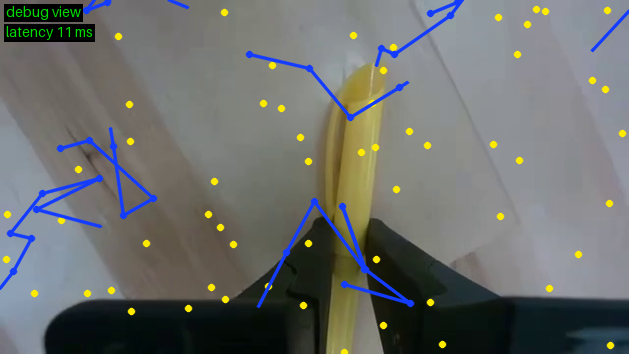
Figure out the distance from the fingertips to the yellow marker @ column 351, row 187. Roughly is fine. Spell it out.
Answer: two centimetres
